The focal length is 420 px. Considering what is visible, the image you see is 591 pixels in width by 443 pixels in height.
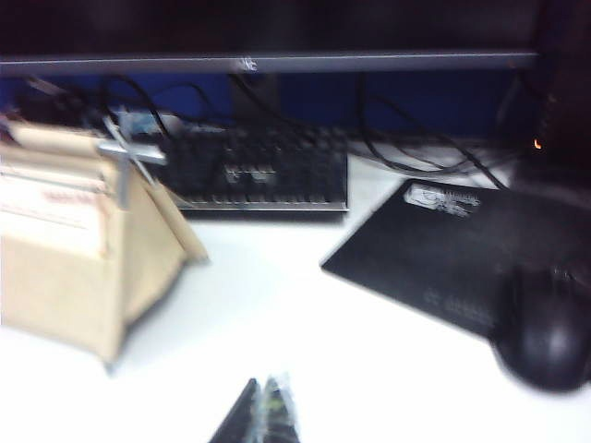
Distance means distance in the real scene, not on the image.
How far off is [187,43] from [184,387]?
1.115 feet

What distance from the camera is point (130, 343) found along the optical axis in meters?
0.31

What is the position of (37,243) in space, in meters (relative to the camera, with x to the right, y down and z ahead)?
(-0.186, 0.016, 0.299)

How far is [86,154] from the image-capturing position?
27.2 cm

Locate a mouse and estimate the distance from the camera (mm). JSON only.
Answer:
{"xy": [545, 328], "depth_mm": 280}

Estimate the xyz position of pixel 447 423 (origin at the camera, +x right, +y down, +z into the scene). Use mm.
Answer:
(89, 124, 258)

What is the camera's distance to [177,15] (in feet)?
1.40

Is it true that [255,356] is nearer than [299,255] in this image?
Yes

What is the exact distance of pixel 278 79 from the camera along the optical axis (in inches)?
21.64

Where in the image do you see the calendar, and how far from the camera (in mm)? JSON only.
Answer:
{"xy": [78, 249], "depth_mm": 287}

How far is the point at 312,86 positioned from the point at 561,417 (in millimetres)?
447

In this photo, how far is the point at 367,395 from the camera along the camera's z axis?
0.896ft

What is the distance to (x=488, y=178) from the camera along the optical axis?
19.88 inches

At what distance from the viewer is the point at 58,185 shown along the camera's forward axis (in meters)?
0.29

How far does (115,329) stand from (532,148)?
46.4cm

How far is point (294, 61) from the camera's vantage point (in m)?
0.44

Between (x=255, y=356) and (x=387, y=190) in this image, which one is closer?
(x=255, y=356)

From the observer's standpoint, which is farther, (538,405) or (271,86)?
(271,86)

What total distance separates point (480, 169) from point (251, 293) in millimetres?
332
